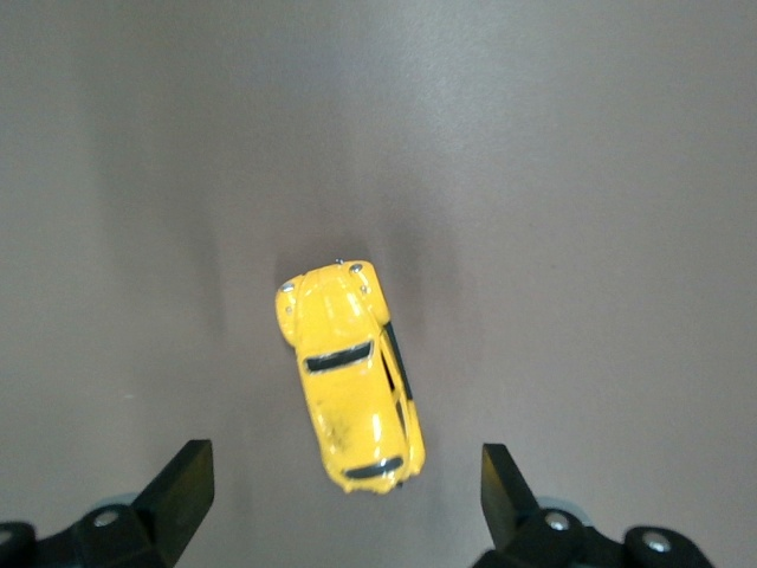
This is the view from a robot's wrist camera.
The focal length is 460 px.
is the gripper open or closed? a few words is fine it's open
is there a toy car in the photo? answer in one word yes
To aim straight at the car at pixel (350, 375), how far up or down in the gripper's own frame should the gripper travel? 2.0 cm up.
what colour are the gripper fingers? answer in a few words they're black
The car at pixel (350, 375): how far in front of the fingers, along the direction the hand points? 2.6 cm.
